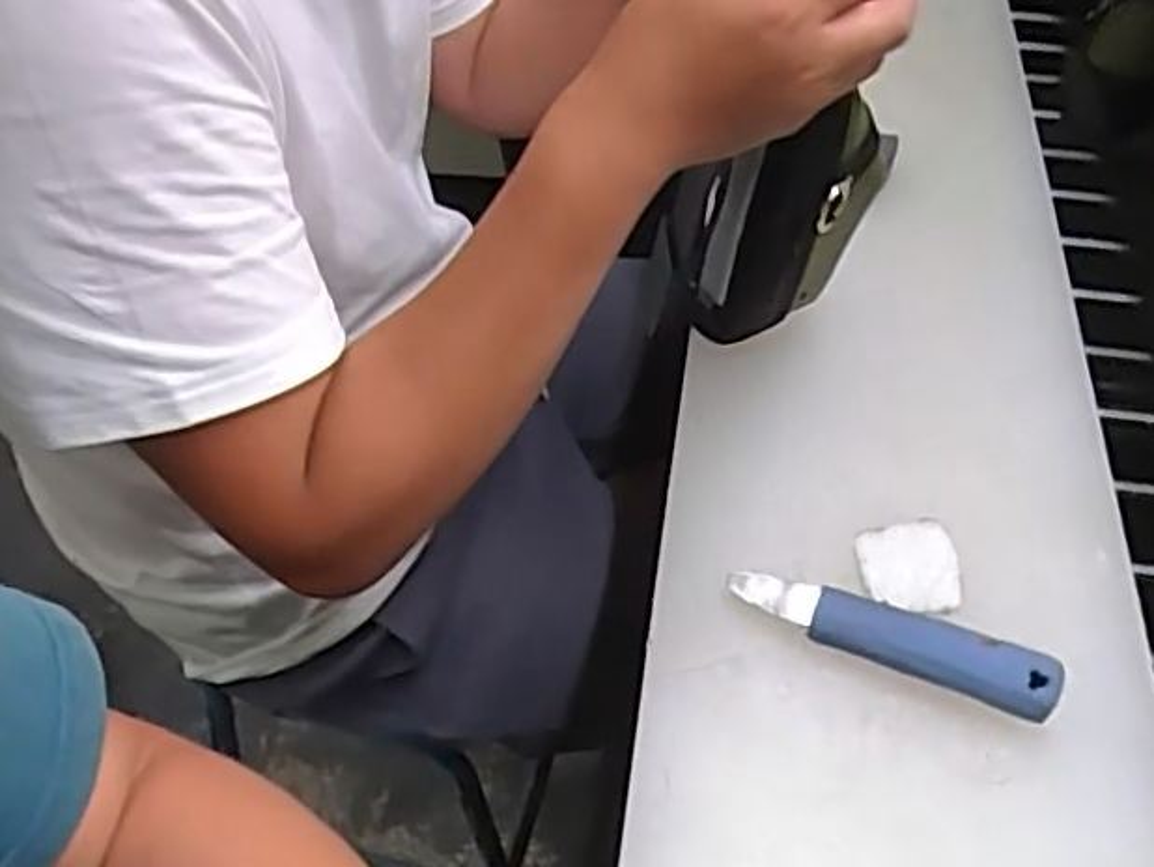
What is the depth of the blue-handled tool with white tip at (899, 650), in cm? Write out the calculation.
Edge pixels: (729, 584), (1061, 696)
Actual size ≈ 16.7 cm
Size in the image = √((1061 − 729)² + (696 − 584)²) = 350 px
Focal length ≈ 1100 px
Distance from the camera = focal length × actual size ÷ size in the image = 1100 × 16.7 ÷ 350 = 52.5 cm
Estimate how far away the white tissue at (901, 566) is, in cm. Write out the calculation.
Edge pixels: (858, 566), (959, 566)
Actual size ≈ 5.2 cm
Size in the image = 959 − 858 = 101 px
Distance from the camera = focal length × actual size ÷ size in the image = 1100 × 5.2 ÷ 101 = 56.6 cm
